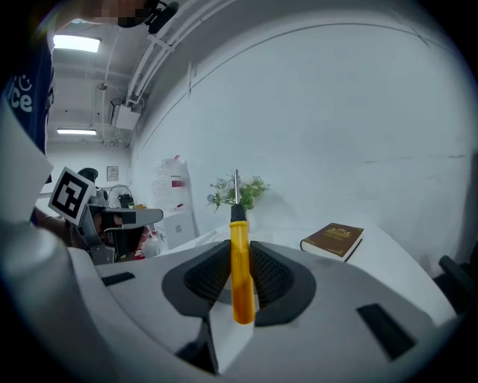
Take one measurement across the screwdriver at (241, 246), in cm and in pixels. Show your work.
True size ≈ 1.8 cm
Edge pixels: (231, 248), (249, 246)
Size in pixels = √((249 - 231)² + (248 - 246)²) = 18 px
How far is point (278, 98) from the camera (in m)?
0.546
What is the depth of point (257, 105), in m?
0.623
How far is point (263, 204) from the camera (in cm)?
66.0
